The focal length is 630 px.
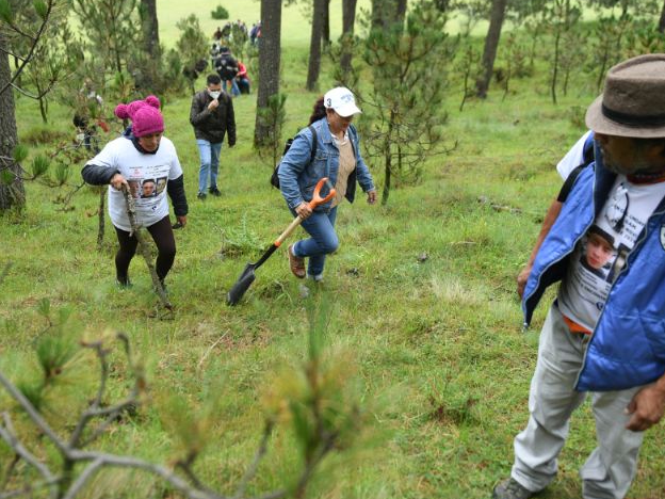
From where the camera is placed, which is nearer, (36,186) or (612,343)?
(612,343)

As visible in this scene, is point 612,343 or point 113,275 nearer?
point 612,343

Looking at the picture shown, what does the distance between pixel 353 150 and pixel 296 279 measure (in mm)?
1386

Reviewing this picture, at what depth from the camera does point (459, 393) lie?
4.11 metres

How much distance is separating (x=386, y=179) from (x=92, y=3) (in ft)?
18.6

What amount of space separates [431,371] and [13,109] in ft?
20.6

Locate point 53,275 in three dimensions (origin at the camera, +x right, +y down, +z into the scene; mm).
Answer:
(-2782, 261, 6149)

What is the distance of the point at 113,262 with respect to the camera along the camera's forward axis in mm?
6662

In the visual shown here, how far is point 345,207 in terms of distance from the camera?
8.73 m

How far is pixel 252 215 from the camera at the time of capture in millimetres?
8350

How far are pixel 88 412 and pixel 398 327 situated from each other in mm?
3581

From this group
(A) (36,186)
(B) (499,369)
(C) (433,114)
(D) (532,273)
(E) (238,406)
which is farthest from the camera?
(A) (36,186)

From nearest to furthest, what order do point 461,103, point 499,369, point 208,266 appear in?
point 499,369
point 208,266
point 461,103

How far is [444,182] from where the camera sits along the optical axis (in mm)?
9981

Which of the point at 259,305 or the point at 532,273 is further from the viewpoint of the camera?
the point at 259,305

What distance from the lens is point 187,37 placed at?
2017 cm

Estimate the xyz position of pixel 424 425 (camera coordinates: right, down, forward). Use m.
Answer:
(0.55, 1.05, 3.75)

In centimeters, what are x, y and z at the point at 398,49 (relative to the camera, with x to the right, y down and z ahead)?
(88, -271, 859)

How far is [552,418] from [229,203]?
6.67m

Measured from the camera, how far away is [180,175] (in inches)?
215

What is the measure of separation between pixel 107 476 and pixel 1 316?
118 inches

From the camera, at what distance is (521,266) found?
6402mm

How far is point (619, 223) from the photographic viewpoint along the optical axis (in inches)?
102
